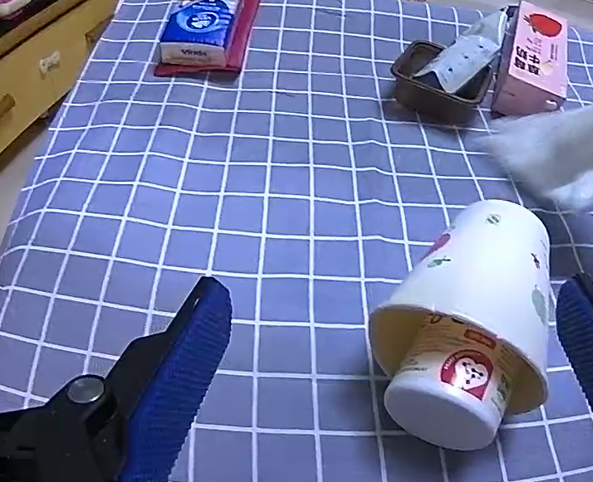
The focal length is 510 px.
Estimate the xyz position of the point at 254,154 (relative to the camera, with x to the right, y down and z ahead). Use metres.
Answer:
(-0.027, -0.053, 0.315)

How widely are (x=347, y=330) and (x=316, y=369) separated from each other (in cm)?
2.6

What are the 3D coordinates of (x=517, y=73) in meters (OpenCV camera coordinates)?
(0.158, -0.119, 0.330)

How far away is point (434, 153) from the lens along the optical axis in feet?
1.065

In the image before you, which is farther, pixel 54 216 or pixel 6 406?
pixel 54 216

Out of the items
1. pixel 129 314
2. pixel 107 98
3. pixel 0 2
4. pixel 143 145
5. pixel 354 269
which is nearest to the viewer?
pixel 129 314

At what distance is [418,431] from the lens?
0.199m

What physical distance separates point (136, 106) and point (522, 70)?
0.282m

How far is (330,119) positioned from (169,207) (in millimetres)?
129

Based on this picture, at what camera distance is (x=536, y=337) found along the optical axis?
17.9 centimetres

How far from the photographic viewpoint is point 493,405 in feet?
0.567

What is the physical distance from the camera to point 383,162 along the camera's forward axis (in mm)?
317

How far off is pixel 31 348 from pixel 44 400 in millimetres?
28

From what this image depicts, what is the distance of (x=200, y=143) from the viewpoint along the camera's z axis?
0.321 m

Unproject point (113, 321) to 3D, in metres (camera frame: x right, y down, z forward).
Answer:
(-0.089, 0.041, 0.234)

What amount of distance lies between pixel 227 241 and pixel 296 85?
15.5 centimetres

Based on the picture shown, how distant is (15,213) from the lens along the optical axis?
11.13 inches

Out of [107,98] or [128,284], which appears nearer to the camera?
[128,284]

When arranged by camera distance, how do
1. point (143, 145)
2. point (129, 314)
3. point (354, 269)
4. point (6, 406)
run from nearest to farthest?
point (6, 406) < point (129, 314) < point (354, 269) < point (143, 145)

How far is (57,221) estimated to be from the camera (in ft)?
0.883

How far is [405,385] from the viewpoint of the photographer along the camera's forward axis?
182 millimetres

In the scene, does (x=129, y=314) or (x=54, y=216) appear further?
(x=54, y=216)

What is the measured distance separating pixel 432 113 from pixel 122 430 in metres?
0.320
